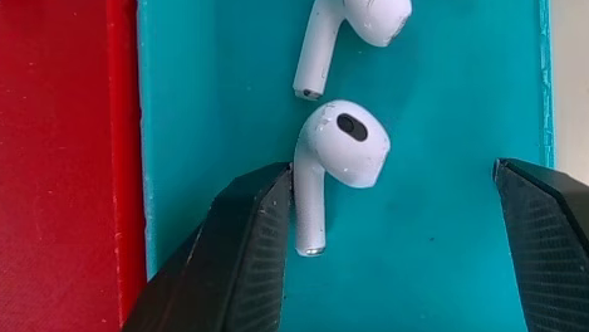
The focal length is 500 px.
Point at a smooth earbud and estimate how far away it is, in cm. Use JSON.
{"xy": [343, 142], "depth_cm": 9.6}
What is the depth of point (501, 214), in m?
0.111
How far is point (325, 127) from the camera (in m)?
0.096
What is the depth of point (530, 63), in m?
0.113
